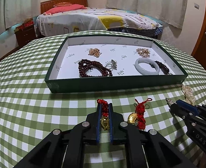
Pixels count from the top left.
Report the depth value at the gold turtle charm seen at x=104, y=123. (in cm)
It's 12.5 centimetres away.

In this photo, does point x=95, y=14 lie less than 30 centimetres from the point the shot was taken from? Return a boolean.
false

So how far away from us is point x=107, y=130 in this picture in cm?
Maybe 12.2 centimetres.

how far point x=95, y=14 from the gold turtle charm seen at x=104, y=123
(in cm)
Around 69.2 centimetres.

